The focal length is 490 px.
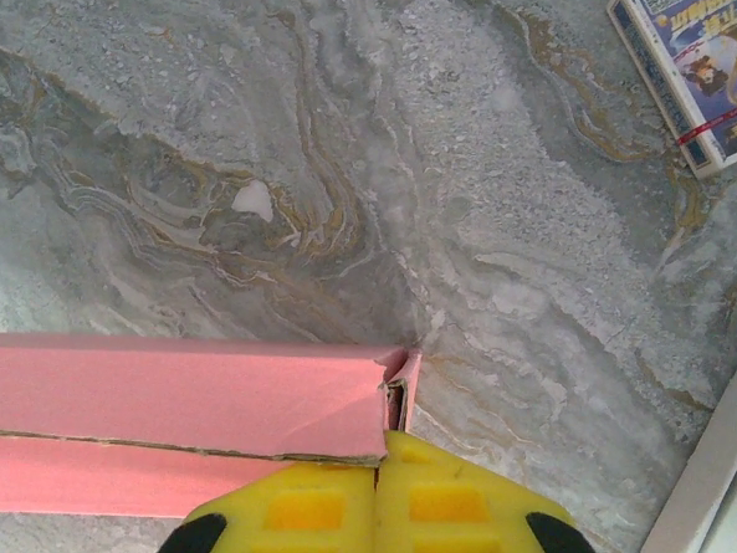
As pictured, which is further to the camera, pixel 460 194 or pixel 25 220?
pixel 25 220

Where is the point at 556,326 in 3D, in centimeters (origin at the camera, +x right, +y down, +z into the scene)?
(8.4, 2.2, 21.7)

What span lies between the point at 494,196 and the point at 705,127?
3.41 inches

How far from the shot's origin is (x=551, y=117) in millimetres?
220

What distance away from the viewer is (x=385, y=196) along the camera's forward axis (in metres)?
0.229

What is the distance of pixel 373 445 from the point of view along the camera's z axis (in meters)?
0.081

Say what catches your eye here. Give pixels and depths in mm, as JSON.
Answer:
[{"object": "printed card pack", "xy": [697, 66], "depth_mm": 194}]

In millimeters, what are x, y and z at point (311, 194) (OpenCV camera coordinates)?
(-27, -39, 233)

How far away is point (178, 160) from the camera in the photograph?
24.3 centimetres

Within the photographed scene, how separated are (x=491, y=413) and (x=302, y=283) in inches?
4.16

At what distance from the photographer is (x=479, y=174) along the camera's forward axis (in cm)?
22.3

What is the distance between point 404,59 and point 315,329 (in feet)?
0.444

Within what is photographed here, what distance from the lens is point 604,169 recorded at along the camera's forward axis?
0.708 feet

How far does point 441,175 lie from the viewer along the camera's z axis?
0.225 metres

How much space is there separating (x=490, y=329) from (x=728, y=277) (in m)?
0.104

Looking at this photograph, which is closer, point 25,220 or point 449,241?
point 449,241

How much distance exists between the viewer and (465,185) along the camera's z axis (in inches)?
8.81
